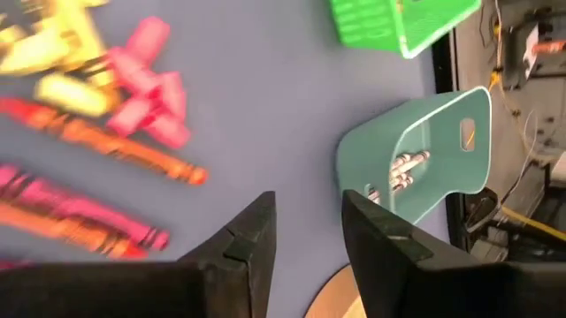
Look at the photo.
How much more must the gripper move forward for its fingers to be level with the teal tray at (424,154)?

7.3in

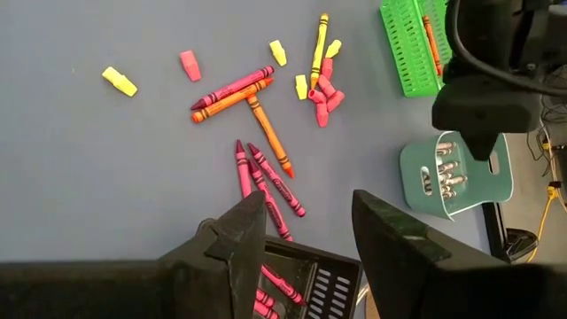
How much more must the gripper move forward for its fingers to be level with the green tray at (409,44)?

11.1in

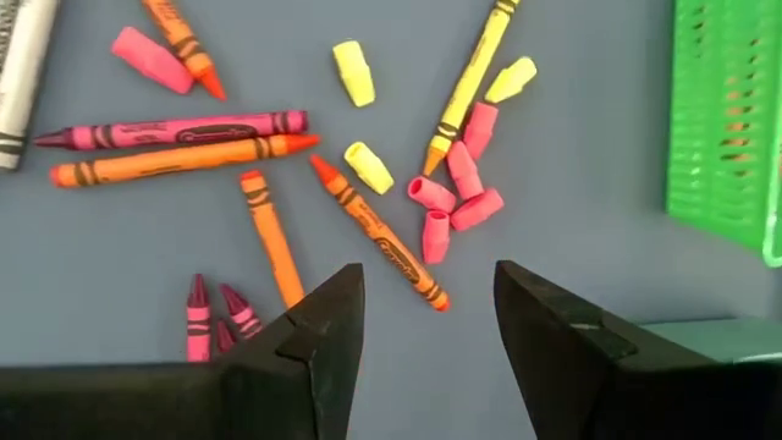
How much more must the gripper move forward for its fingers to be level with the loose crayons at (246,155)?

2.2in

